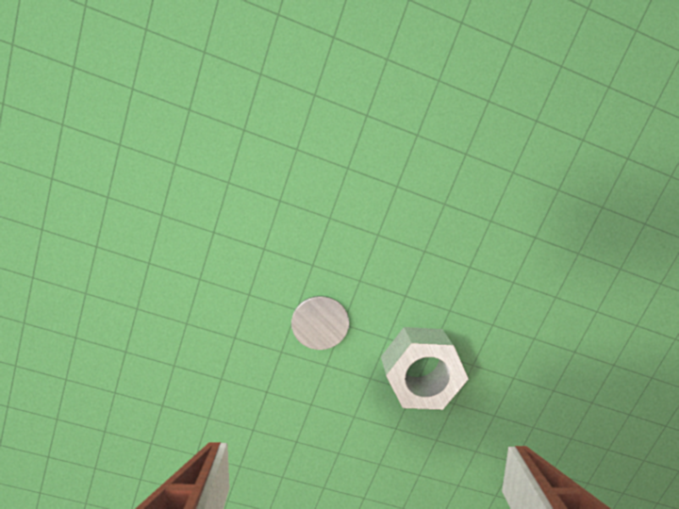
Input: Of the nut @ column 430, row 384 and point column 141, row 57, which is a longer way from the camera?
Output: the nut @ column 430, row 384
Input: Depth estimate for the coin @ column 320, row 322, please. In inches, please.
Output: about 6 inches
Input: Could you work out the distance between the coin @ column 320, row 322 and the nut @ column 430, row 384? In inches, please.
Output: about 2 inches
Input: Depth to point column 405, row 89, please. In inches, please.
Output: about 5 inches
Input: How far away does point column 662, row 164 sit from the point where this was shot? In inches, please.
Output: about 6 inches
